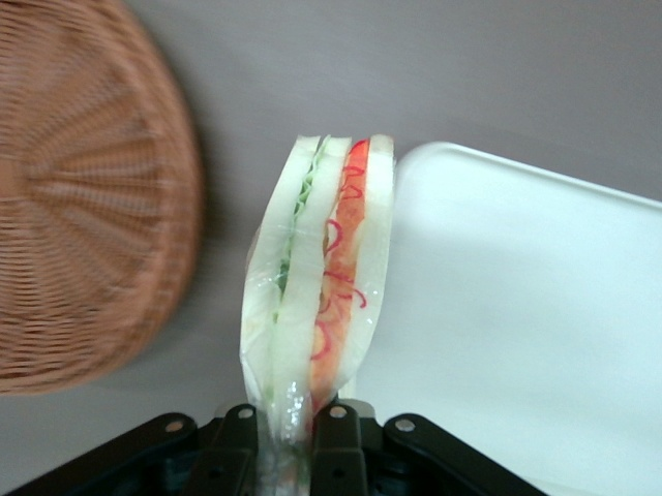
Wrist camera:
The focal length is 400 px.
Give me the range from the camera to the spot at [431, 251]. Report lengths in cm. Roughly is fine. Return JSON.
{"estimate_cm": 30}

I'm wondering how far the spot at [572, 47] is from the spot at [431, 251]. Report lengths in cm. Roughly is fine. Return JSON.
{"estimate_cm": 16}

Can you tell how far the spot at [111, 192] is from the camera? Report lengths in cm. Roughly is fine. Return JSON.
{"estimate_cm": 28}

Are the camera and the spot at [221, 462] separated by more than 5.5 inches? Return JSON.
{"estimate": false}

